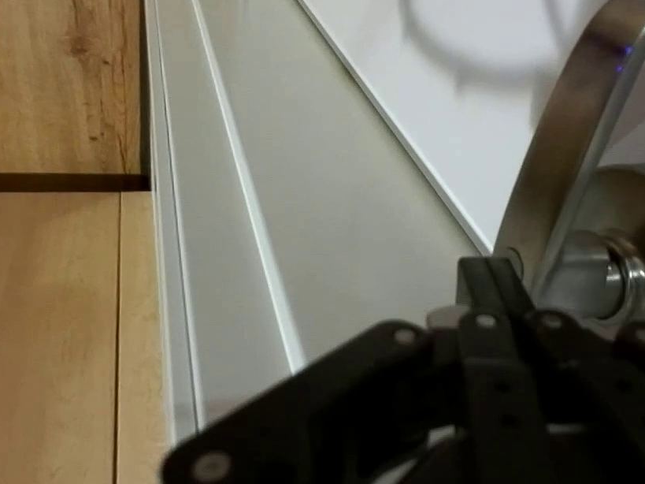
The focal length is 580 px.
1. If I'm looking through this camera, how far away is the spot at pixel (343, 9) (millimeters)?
approximately 542 millimeters
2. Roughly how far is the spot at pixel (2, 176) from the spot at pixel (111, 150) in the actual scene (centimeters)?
approximately 19.6 centimeters
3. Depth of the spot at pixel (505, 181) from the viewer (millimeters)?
approximately 303 millimeters
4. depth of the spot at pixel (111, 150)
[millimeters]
approximately 1167 millimeters
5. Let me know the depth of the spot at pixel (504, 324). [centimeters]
approximately 12.4 centimeters
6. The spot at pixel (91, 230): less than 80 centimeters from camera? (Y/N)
N
